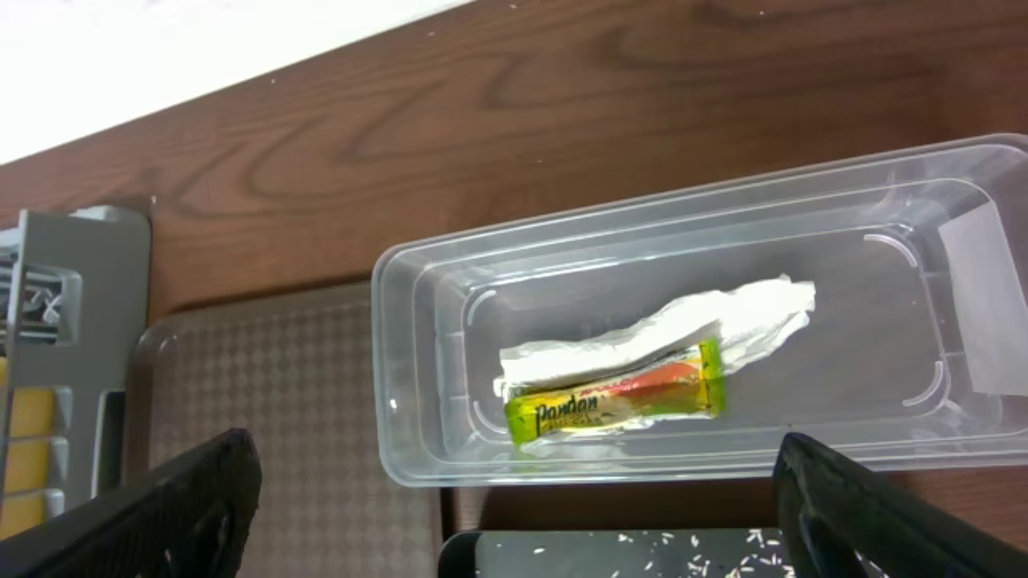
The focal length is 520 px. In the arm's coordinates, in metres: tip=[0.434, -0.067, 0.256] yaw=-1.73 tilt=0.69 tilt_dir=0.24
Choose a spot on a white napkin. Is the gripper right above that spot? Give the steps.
White napkin: pixel (723, 313)
Where the gripper would land: (629, 418)
Error right in the image ≈ 0.057 m
Error up in the image ≈ 0.062 m
Image right, in the arm's axes = (cos(yaw), sin(yaw)) = (cos(-1.73), sin(-1.73)) = (-0.159, -0.987)
Image up, in the arm's axes = (-sin(yaw), cos(yaw)) = (0.987, -0.159)
Move = error right × image right + error up × image up = 0.057 × (-0.159, -0.987) + 0.062 × (0.987, -0.159) = (0.052, -0.066) m
Target = tip + move = (0.434, -0.067) + (0.052, -0.066) = (0.486, -0.133) m
Length of the move = √(0.052² + (-0.066)²) = 0.084 m
Lined up (within 0.02 m)? 0.084 ≥ 0.02, so no
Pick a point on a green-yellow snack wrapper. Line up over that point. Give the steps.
Green-yellow snack wrapper: pixel (619, 400)
Where the gripper would land: (629, 418)
Error right in the image ≈ -0.007 m
Error up in the image ≈ 0.010 m
Image right, in the arm's axes = (cos(yaw), sin(yaw)) = (cos(-1.73), sin(-1.73)) = (-0.159, -0.987)
Image up, in the arm's axes = (-sin(yaw), cos(yaw)) = (0.987, -0.159)
Move = error right × image right + error up × image up = -0.007 × (-0.159, -0.987) + 0.010 × (0.987, -0.159) = (0.011, 0.005) m
Target = tip + move = (0.434, -0.067) + (0.011, 0.005) = (0.445, -0.062) m
Length of the move = √(0.011² + 0.005²) = 0.012 m
Lined up before the move (within 0.02 m)? 0.012 < 0.02, so yes
